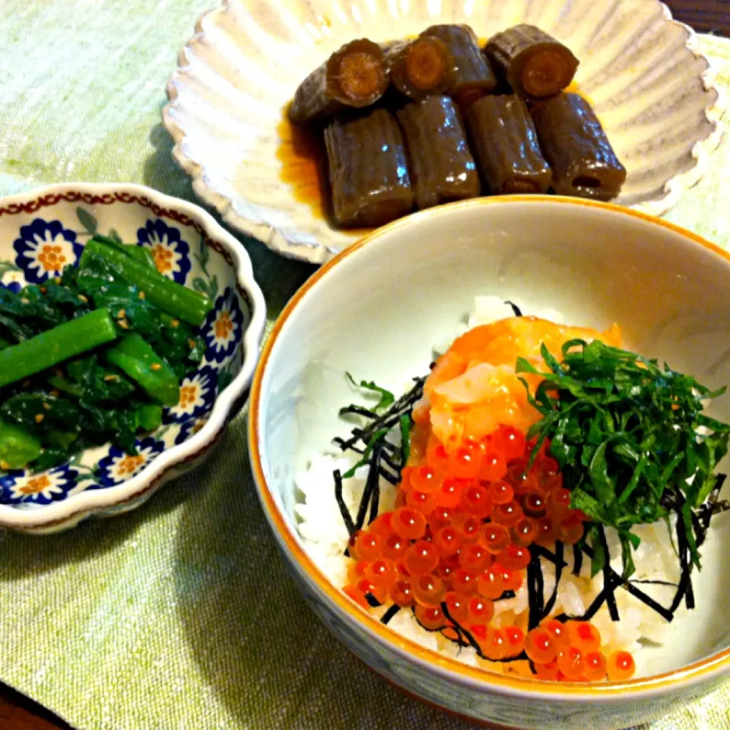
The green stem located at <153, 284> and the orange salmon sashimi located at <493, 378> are 0.107 m apart.
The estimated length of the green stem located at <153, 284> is 0.039 m.
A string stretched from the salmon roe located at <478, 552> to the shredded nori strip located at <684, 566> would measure 0.052 m.
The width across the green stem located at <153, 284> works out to 0.008 m.
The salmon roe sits 0.220 m from the camera.
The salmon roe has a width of 0.050 m.
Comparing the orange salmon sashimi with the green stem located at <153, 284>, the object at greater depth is the green stem.
